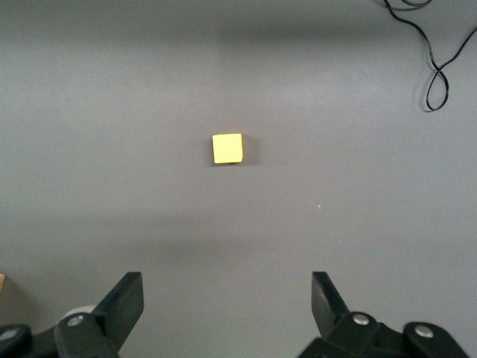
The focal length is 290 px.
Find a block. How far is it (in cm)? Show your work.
Position in the image: (227, 145)
Endpoints: (213, 148), (242, 148)
Size in the image = 242 - 213 = 29 px
True size ~ 5.1 cm
Depth = focal length * true size / size in the image = 290 * 5.1 / 29 = 51.0 cm
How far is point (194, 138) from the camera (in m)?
0.565
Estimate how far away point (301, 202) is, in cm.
57.6
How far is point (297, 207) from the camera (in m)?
0.578
